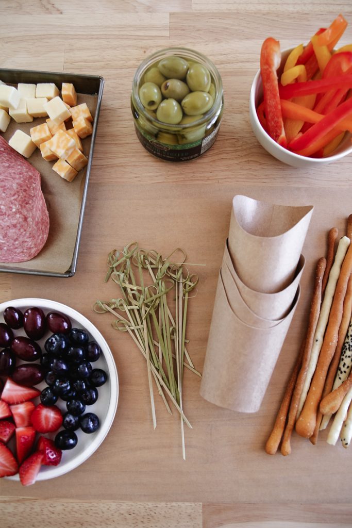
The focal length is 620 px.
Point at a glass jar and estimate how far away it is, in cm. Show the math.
Location: (190, 126)
Endpoints: (175, 47), (178, 160)
Apparent size = sqrt((178 - 175)^2 + (160 - 47)^2) = 113 px
True size: about 8.2 cm
Depth = focal length * true size / apparent size = 620 * 8.2 / 113 = 45.0 cm
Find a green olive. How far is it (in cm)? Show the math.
Location: (197, 103)
Endpoints: (182, 107), (213, 99)
Apparent size = sqrt((213 - 182)^2 + (107 - 99)^2) = 32 px
True size: about 2.2 cm
Depth = focal length * true size / apparent size = 620 * 2.2 / 32 = 42.6 cm
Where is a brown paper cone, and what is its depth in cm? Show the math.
Location: (240, 357)
Endpoints: (220, 277), (232, 409)
Apparent size = sqrt((232 - 220)^2 + (409 - 277)^2) = 133 px
True size: about 9.7 cm
Depth = focal length * true size / apparent size = 620 * 9.7 / 133 = 45.2 cm
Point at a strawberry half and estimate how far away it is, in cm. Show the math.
Location: (24, 442)
Endpoints: (20, 463), (27, 427)
Apparent size = sqrt((27 - 20)^2 + (463 - 427)^2) = 37 px
True size: about 2.7 cm
Depth = focal length * true size / apparent size = 620 * 2.7 / 37 = 45.2 cm
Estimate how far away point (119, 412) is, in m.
0.476
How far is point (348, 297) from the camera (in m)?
0.471
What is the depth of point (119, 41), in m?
0.514
